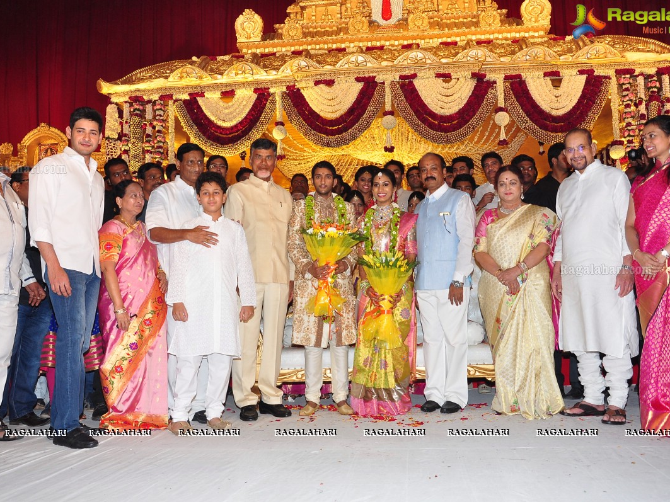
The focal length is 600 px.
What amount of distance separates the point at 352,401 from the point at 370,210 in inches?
50.4

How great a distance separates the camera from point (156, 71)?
28.5ft

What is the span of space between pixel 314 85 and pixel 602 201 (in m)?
5.47

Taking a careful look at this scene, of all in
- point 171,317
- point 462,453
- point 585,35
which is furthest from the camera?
point 585,35

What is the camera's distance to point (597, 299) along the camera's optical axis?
360cm

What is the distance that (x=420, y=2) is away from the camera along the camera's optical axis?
31.6 ft

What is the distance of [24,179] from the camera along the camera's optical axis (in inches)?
167

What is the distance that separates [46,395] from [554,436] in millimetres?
3628

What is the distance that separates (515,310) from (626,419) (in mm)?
921

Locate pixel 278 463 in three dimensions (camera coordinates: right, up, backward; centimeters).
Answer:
(-27, -100, -280)

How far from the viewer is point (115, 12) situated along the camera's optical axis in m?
11.0

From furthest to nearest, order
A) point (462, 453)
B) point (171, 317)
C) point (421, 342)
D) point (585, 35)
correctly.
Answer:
point (585, 35), point (421, 342), point (171, 317), point (462, 453)

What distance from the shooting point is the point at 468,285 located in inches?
160

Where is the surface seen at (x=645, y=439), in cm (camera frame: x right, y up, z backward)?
(162, -98, -308)

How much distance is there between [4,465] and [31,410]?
46.5 inches

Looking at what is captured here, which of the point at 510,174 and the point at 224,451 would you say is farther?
the point at 510,174

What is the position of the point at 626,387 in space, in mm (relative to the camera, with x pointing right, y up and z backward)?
(1781, -835, -3613)

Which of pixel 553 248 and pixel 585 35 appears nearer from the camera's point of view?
pixel 553 248

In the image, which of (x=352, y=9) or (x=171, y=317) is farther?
(x=352, y=9)

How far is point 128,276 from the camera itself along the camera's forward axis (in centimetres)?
365

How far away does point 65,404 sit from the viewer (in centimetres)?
319

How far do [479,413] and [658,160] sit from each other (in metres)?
1.89

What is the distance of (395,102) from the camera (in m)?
8.28
